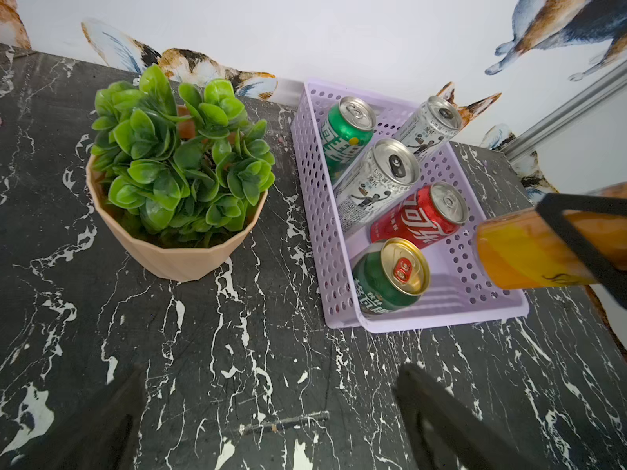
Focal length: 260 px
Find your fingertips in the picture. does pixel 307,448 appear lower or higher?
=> lower
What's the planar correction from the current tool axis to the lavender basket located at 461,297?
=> right by 28.5 cm, down by 17.9 cm
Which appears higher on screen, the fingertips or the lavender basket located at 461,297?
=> the lavender basket located at 461,297
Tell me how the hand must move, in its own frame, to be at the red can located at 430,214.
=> right by 18.3 cm, down by 3.6 cm, forward by 21.9 cm
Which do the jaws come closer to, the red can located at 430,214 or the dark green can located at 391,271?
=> the dark green can
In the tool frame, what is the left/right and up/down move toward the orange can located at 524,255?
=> right by 21.6 cm, down by 3.3 cm
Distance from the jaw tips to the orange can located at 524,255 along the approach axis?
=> 13.1 cm
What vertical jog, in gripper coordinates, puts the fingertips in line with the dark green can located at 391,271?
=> down by 5.4 cm
